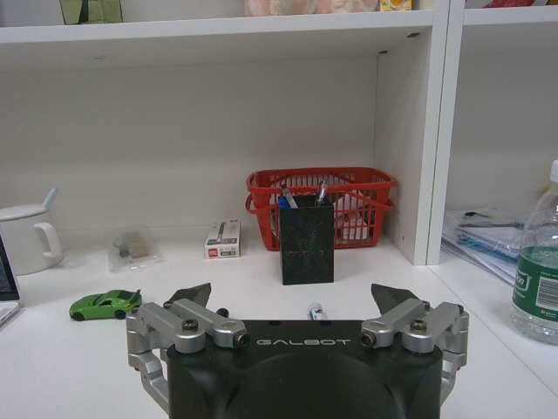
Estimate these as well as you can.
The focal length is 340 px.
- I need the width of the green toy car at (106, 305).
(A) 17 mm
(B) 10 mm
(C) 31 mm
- C
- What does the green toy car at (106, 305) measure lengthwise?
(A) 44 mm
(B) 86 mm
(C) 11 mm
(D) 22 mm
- B
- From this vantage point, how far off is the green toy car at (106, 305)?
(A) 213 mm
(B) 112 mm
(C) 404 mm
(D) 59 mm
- C
